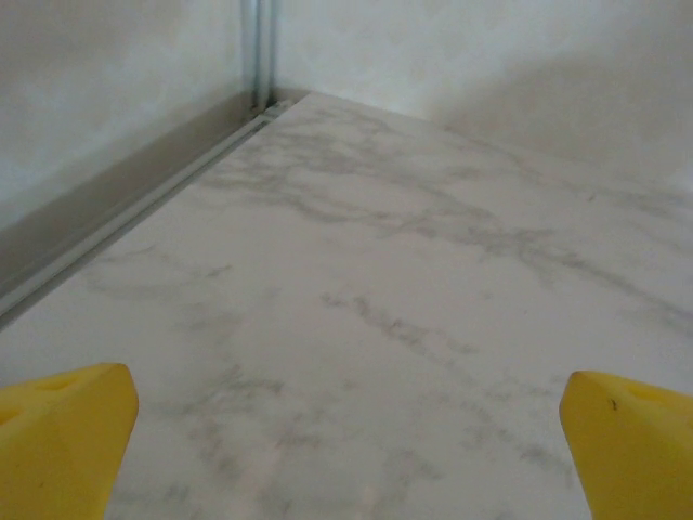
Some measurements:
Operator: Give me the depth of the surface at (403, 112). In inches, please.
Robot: 20.2 inches
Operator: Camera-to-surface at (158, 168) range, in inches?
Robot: 16.4 inches
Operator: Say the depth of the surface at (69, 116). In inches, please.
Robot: 12.0 inches
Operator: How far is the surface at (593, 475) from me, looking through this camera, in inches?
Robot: 3.3 inches
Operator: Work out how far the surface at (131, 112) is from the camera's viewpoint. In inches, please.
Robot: 14.2 inches
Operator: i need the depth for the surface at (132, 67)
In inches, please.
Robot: 13.7 inches
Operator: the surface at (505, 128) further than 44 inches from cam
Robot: nope
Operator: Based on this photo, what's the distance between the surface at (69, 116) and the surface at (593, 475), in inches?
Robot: 14.3 inches
